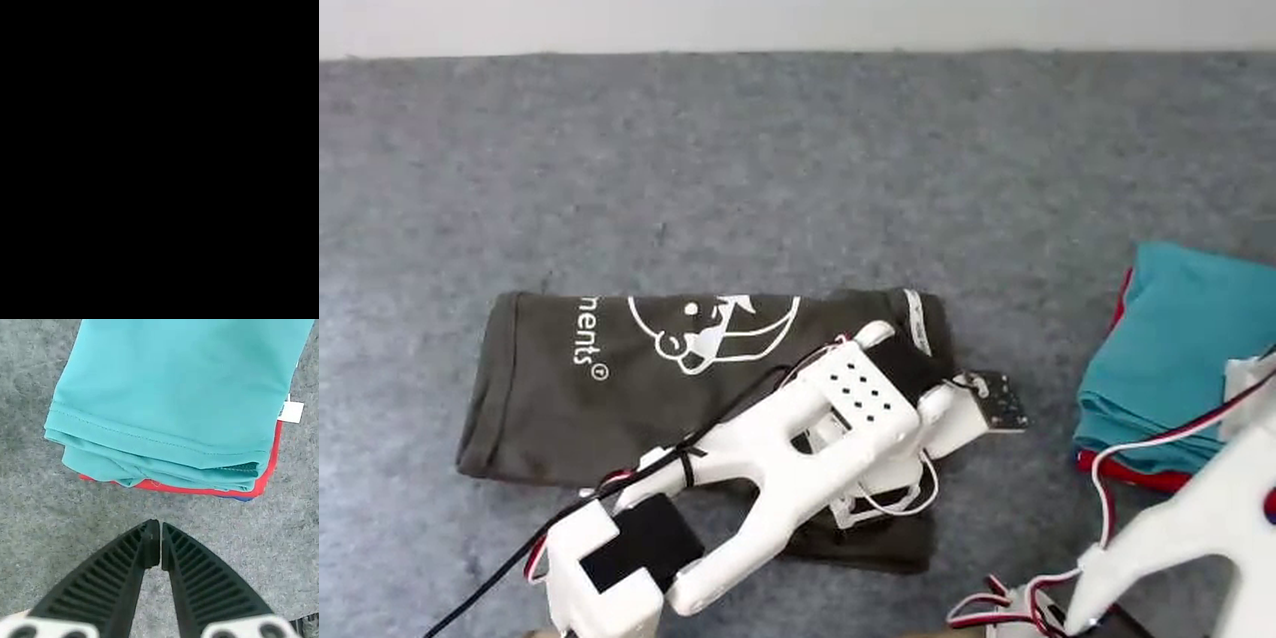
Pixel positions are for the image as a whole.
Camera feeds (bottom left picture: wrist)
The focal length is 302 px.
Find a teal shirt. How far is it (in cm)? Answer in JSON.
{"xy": [175, 406], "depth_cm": 19.3}
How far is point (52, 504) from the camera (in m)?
0.259
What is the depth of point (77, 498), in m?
0.262
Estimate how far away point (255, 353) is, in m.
0.190
